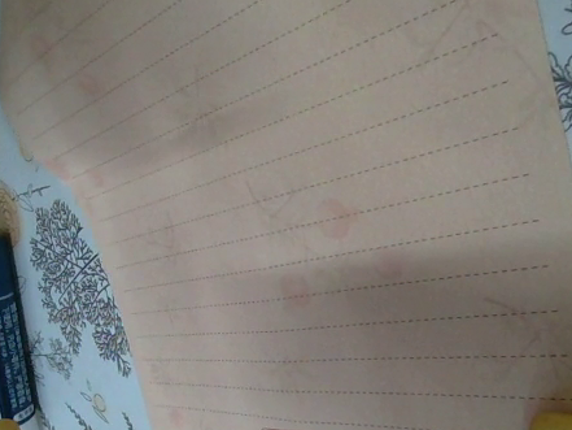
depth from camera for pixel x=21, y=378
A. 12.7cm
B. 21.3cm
B
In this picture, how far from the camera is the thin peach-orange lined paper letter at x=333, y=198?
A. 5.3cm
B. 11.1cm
B
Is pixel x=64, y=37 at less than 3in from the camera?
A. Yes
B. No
B
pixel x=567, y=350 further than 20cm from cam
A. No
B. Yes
A
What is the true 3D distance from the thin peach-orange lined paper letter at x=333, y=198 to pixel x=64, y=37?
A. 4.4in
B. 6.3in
A
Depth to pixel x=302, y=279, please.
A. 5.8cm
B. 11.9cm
B
